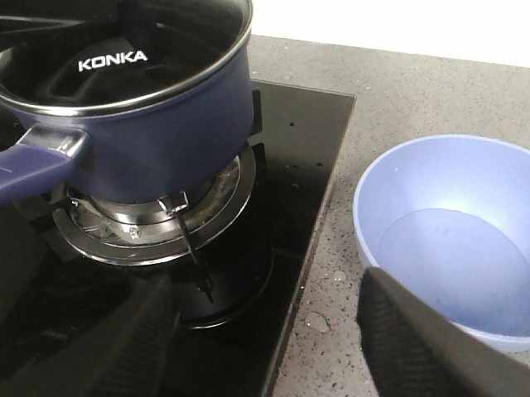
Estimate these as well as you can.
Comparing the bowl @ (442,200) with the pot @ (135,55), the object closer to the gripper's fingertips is the pot.
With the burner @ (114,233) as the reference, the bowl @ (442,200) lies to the right in the picture.
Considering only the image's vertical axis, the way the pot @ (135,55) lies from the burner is up.
